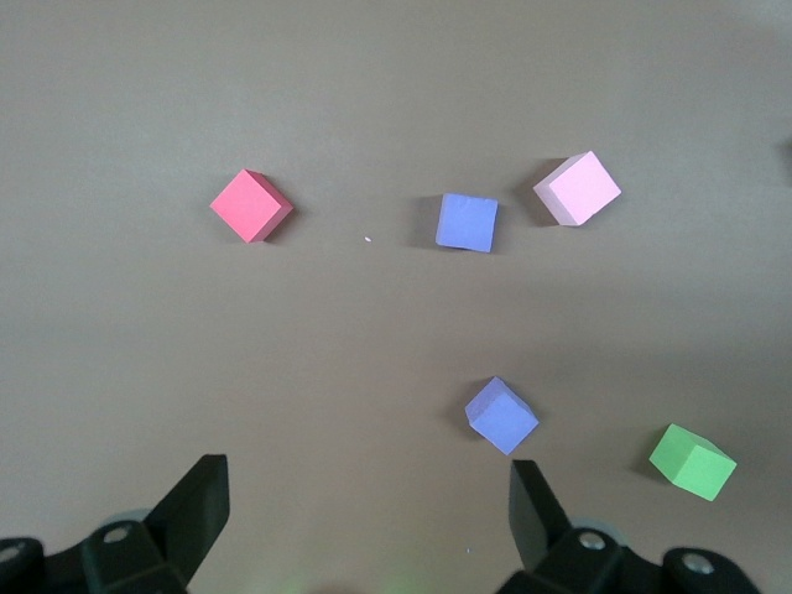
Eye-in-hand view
(1) How far back from the lens is the green block @ (x=692, y=463)?
Solution: Looks like 590 millimetres.
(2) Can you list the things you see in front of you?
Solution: I see two blue blocks, a pinkish-red block, a light pink block, a green block and two black gripper fingers on a plain grey surface.
(3) How wide is the purple block @ (x=501, y=415), so I know how far to open the claw?
Solution: That'd be about 78 millimetres.
(4) Measure how far the green block @ (x=692, y=463) and the purple block @ (x=501, y=415) are from each other.
Solution: It comes to 250 millimetres.
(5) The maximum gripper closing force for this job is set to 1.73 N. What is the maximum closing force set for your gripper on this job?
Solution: 1.73 N
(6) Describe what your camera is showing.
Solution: The picture looks down on a plain grey surface with a few colourful blocks scattered across it and the dark fingers of a gripper reaching in from the bottom edge.
